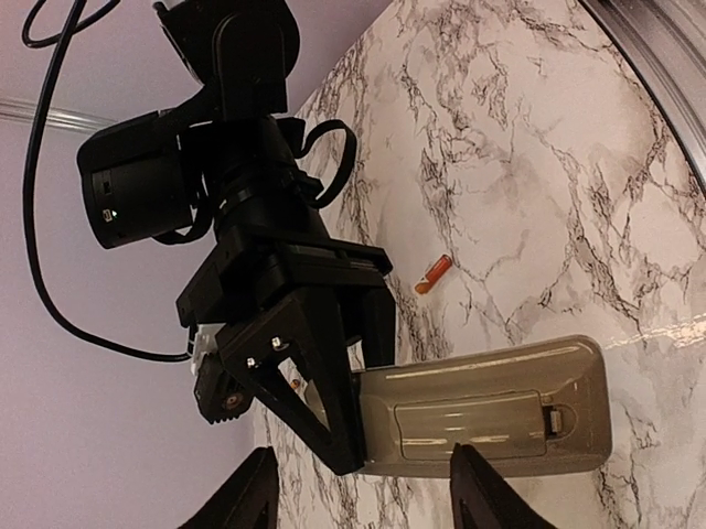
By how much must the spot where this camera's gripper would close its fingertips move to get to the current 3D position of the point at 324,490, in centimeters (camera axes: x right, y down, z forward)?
(-4.6, 23.0, 33.1)

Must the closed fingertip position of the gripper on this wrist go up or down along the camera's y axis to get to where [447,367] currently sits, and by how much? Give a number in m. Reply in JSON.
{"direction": "up", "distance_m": 0.019}

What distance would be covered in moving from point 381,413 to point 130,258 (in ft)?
2.229

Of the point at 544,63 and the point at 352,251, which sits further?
the point at 544,63

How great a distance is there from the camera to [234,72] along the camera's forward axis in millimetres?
145

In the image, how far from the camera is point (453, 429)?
4.85 inches

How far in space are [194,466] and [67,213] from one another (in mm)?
549

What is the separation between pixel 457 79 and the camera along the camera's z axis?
0.335 meters

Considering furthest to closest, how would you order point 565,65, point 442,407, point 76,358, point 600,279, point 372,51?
point 76,358 > point 372,51 > point 565,65 > point 600,279 > point 442,407

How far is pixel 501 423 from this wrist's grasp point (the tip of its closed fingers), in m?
0.051

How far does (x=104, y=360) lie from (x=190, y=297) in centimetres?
57.0

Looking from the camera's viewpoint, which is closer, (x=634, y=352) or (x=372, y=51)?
(x=634, y=352)

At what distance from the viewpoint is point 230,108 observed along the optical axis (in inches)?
6.14

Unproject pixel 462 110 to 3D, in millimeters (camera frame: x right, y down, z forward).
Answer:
(99, -155, 325)

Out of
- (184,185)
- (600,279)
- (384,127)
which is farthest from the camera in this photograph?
(384,127)

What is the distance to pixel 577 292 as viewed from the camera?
8.62 inches

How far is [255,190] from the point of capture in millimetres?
175

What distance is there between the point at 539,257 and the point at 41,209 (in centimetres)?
82.1

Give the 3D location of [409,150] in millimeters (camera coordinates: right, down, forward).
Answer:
(54, -131, 384)

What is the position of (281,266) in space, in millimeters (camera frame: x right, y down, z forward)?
(-30, -2, 140)

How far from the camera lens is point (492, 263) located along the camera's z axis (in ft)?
0.922

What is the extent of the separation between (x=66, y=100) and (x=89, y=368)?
0.559m

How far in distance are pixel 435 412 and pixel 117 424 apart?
0.642 meters

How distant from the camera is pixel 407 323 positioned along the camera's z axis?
35.2 cm

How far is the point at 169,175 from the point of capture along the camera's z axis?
6.74 inches

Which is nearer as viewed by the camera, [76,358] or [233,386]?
[233,386]

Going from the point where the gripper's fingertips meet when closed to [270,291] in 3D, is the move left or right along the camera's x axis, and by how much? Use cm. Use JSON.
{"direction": "left", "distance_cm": 3.5}
